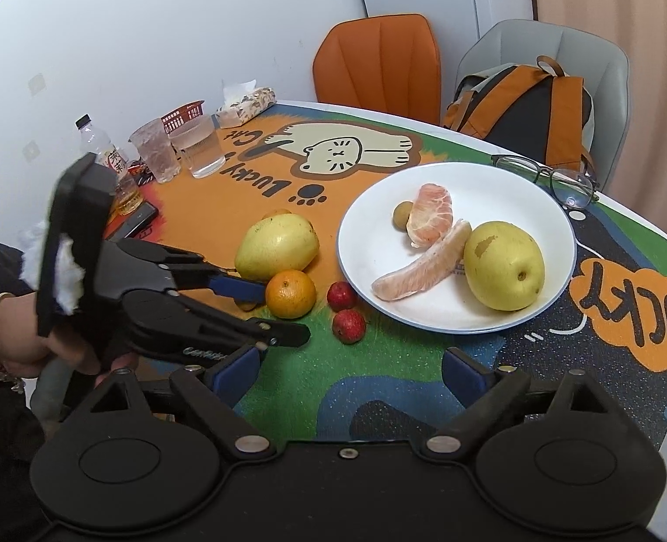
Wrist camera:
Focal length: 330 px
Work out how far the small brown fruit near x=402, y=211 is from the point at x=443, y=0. roughly 971 millimeters
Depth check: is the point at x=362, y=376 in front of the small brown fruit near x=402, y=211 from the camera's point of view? Yes
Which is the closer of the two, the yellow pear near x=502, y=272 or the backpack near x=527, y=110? The nearer one is the yellow pear.
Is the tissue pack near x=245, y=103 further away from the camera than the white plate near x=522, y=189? Yes
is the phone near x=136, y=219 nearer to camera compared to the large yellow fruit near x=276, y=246 No
